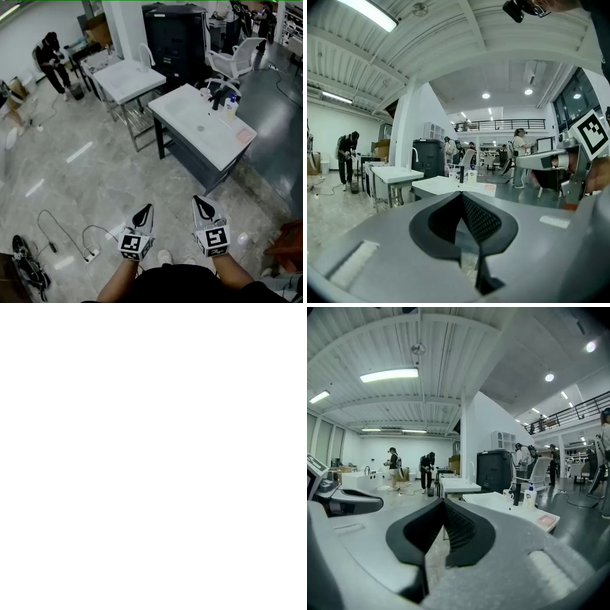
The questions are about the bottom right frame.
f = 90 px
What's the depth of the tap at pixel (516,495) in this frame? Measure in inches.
24.8 in, roughly.
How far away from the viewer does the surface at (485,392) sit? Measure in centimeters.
Roughly 500.5 cm.
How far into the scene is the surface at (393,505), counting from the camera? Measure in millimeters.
Close to 1643 mm.
